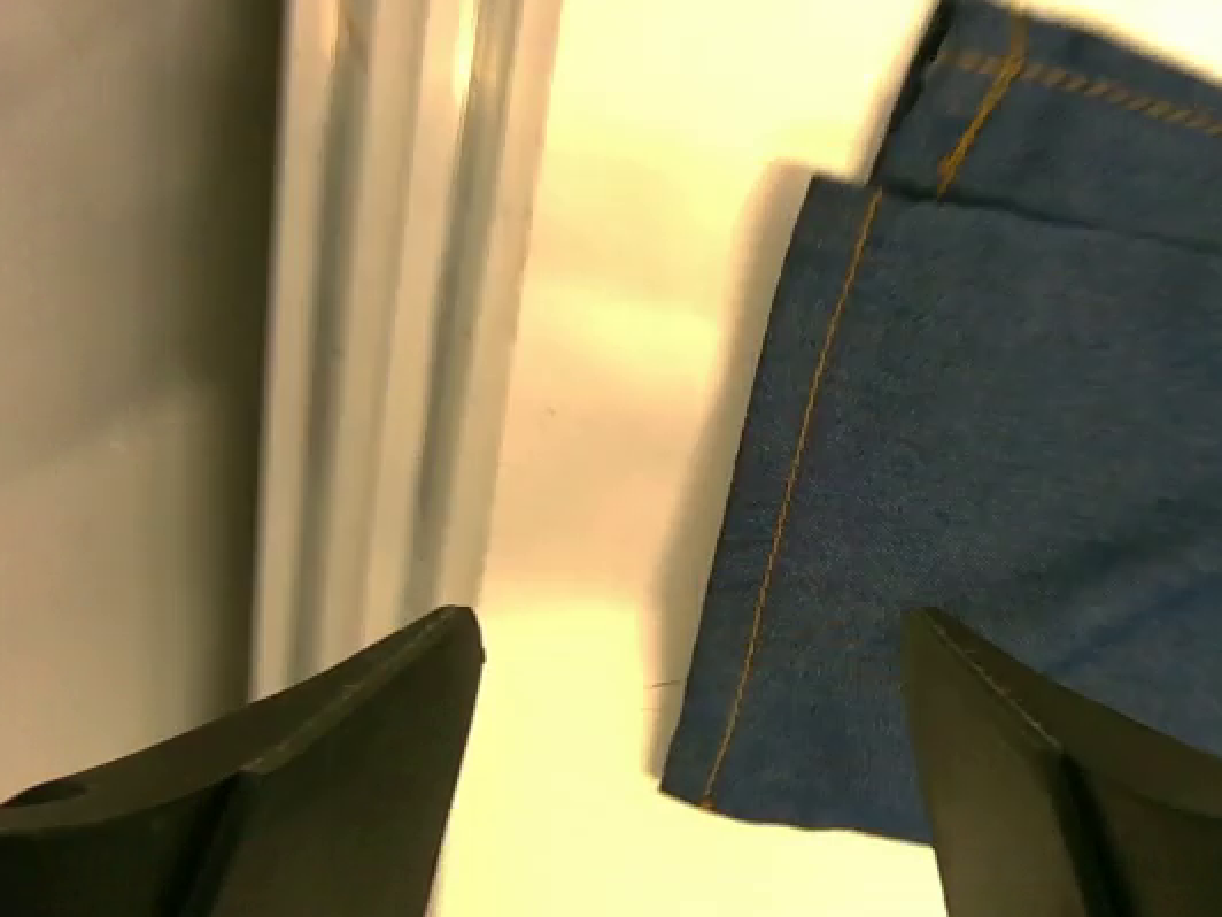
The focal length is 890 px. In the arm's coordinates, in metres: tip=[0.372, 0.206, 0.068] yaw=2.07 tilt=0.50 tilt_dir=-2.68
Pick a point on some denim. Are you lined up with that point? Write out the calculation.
Denim: pixel (1101, 387)
Where the gripper would land: (691, 489)
Gap right in the picture ≈ 0.094 m
Gap up in the picture ≈ 0.024 m
Picture right, in the arm's axes = (cos(yaw), sin(yaw)) = (cos(2.07), sin(2.07)) = (-0.479, 0.878)
Picture up, in the arm's axes = (-sin(yaw), cos(yaw)) = (-0.878, -0.479)
Move = gap right × picture right + gap up × picture up = 0.094 × (-0.479, 0.878) + 0.024 × (-0.878, -0.479) = (-0.066, 0.071) m
Target = tip + move = (0.372, 0.206) + (-0.066, 0.071) = (0.306, 0.277) m
Length of the move = √((-0.066)² + 0.071²) = 0.097 m
Lined up (within 0.02 m)? 0.097 ≥ 0.02, so no
